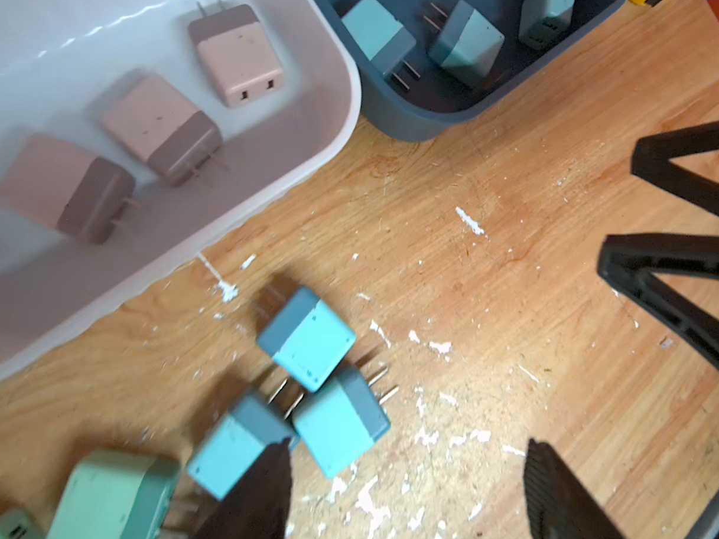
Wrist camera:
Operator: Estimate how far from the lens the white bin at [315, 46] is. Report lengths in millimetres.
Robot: 234 mm
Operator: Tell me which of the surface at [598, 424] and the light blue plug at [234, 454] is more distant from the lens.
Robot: the surface at [598, 424]
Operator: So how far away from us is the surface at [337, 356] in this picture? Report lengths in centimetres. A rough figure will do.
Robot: 24 cm
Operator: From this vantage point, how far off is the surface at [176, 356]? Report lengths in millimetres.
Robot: 251 mm
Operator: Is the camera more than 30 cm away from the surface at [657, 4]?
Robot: yes
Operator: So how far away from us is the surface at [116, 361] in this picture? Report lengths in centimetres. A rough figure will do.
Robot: 25 cm
